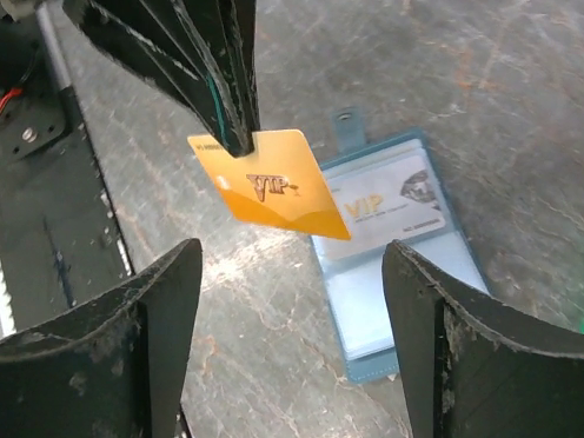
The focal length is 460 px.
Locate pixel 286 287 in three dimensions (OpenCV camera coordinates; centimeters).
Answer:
(-0.4, 5.1, 34.5)

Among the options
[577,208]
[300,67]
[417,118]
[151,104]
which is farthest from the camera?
[151,104]

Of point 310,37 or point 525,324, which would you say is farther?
point 310,37

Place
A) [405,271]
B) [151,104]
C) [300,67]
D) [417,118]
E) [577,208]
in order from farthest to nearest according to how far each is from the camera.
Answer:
1. [151,104]
2. [300,67]
3. [417,118]
4. [577,208]
5. [405,271]

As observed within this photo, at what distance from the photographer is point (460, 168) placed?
328mm

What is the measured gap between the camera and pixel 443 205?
1.044 ft

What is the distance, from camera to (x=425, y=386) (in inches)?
4.02

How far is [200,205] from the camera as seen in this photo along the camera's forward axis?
37.7 cm

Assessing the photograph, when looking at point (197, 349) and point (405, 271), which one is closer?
point (405, 271)

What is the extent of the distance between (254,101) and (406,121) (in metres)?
0.195

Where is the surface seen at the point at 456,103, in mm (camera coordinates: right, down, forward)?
(123, -87, 338)

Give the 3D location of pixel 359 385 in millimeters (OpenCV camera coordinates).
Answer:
(46, 113, 319)

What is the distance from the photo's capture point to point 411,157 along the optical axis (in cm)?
32.6

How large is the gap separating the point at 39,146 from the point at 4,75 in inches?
2.95

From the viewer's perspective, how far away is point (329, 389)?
32.4 centimetres

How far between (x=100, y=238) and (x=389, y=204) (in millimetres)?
242

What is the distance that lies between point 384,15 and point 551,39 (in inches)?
4.99

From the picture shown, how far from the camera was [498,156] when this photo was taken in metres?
0.323

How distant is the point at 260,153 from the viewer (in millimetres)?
193

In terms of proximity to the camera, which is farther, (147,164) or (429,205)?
(147,164)

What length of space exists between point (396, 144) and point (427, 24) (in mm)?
105

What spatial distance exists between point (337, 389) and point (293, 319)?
0.056m

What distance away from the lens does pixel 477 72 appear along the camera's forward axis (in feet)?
1.111
